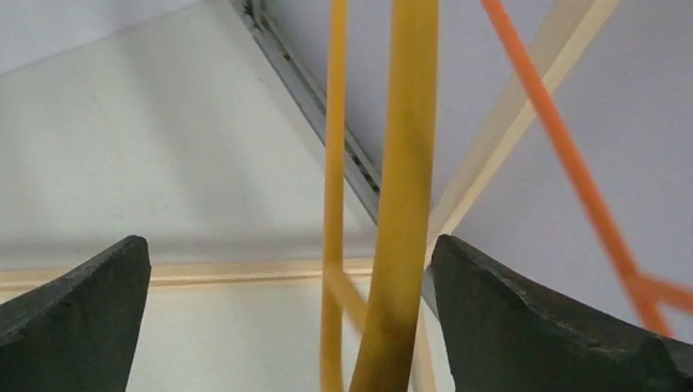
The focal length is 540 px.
depth reading for point 211,282	54.7 centimeters
point 170,22 / point 211,282 distance	37.8 centimeters
point 428,380 z distance from camera	52.8 centimeters
direct distance point 428,380–point 87,130	47.7 centimeters
point 154,369 to point 107,313 dist	44.8 centimeters
point 107,313 z-depth	11.1 centimeters
